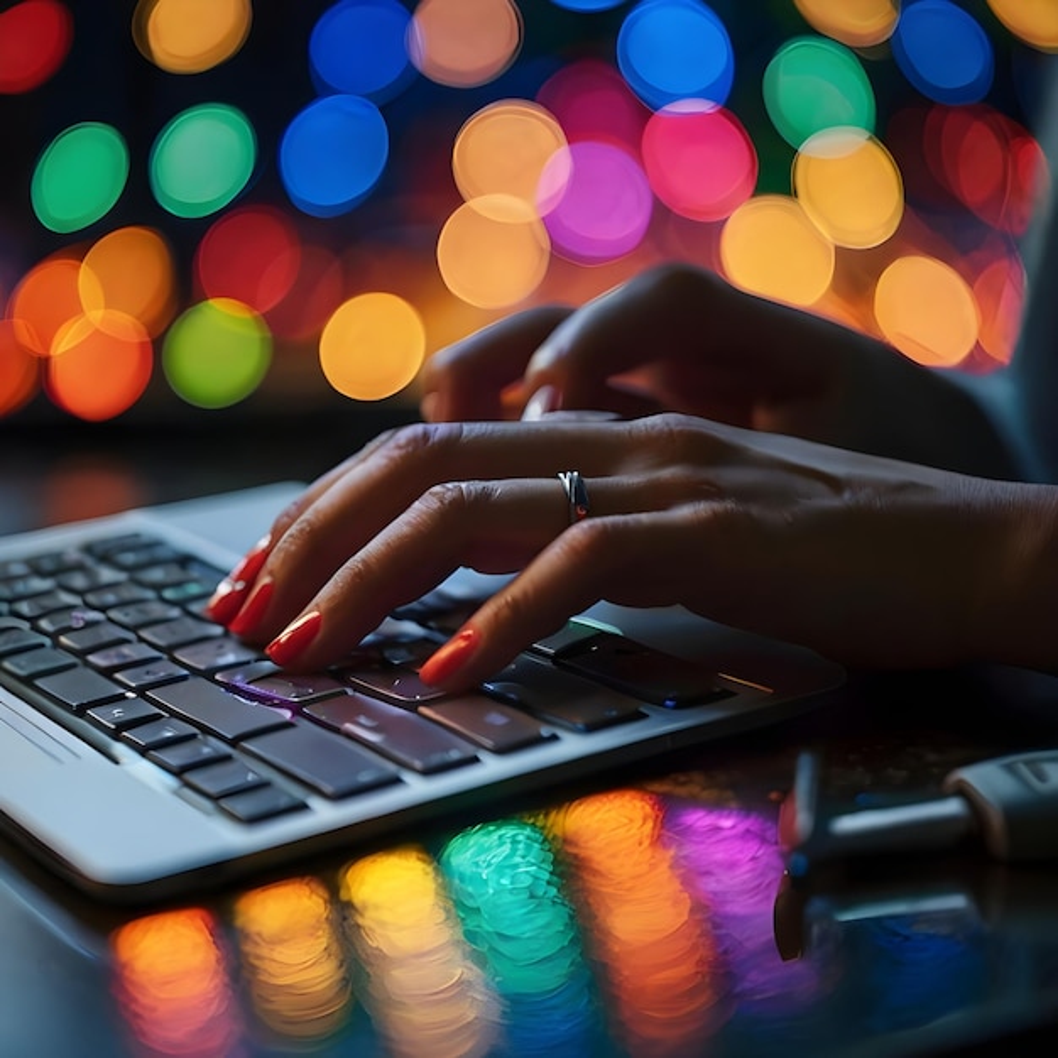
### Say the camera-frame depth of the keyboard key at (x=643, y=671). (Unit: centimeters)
Somewhere near 38.0 cm.

